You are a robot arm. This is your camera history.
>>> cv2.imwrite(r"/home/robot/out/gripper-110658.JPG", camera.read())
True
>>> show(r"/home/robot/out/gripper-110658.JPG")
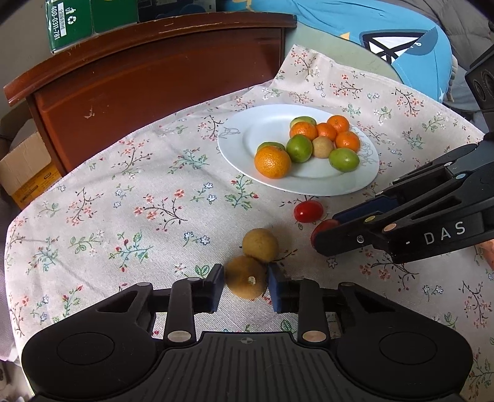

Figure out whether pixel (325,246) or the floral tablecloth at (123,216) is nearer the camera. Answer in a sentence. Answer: The nearer to the camera, of the floral tablecloth at (123,216) and pixel (325,246), is pixel (325,246).
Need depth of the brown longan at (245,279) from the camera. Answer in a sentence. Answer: The brown longan at (245,279) appears at a camera distance of 14.2 cm.
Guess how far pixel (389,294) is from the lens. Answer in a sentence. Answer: As far as I can tell, pixel (389,294) is 15.0 cm from the camera.
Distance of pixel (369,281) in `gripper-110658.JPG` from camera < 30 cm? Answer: Yes
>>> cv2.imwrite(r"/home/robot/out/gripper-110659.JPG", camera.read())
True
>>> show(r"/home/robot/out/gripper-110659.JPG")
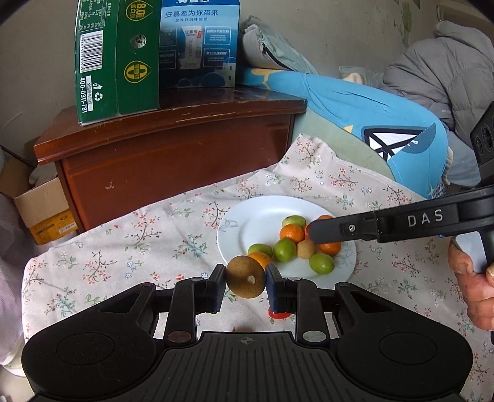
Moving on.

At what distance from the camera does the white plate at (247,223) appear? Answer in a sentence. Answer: The estimated depth of the white plate at (247,223) from the camera is 35.5 cm.
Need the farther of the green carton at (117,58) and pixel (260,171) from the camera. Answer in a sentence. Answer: Between the green carton at (117,58) and pixel (260,171), the one lying at greater depth is pixel (260,171).
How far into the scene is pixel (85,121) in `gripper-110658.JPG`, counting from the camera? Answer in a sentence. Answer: From where the picture was taken, pixel (85,121) in `gripper-110658.JPG` is about 22.7 cm away.
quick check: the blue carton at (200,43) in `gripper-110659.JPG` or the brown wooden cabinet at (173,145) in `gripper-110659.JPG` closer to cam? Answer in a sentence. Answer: Of the blue carton at (200,43) in `gripper-110659.JPG` and the brown wooden cabinet at (173,145) in `gripper-110659.JPG`, the shallower in depth is the brown wooden cabinet.
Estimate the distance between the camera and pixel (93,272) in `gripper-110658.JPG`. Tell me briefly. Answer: The depth of pixel (93,272) in `gripper-110658.JPG` is 16.6 cm.
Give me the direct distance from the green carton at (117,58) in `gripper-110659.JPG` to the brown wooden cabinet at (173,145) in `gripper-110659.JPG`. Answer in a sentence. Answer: The segment joining the green carton at (117,58) in `gripper-110659.JPG` and the brown wooden cabinet at (173,145) in `gripper-110659.JPG` has a length of 16.1 cm.
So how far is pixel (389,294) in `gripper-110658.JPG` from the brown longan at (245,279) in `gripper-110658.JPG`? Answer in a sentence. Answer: Taking depth into account, pixel (389,294) in `gripper-110658.JPG` and the brown longan at (245,279) in `gripper-110658.JPG` are 11.6 cm apart.
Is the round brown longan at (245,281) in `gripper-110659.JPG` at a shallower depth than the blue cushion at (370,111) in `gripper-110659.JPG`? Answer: Yes
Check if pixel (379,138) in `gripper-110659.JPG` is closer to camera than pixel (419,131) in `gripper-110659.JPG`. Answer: No
